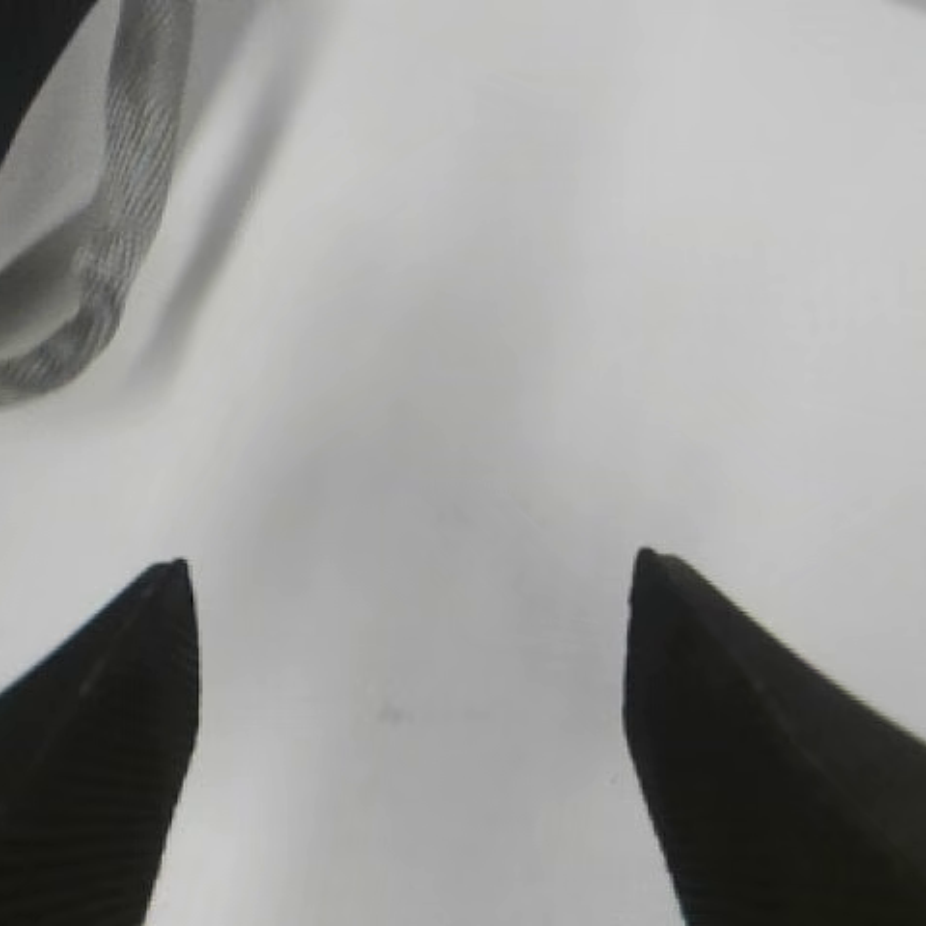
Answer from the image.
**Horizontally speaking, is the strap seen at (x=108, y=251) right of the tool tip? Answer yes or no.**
no

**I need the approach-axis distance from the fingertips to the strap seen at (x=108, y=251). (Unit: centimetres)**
20.6 centimetres

